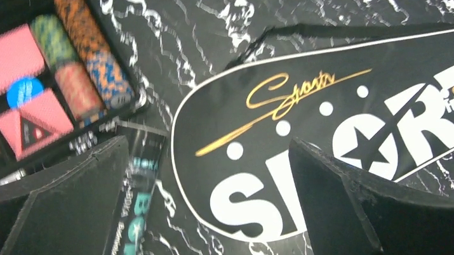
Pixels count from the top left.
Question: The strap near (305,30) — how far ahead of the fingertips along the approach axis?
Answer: Estimated 294 mm.

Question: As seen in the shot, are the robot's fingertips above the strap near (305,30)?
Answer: No.

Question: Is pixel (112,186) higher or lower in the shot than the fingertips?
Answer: In the shot, pixel (112,186) appears lower than the fingertips.

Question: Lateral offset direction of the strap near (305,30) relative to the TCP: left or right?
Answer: Hmm, right.

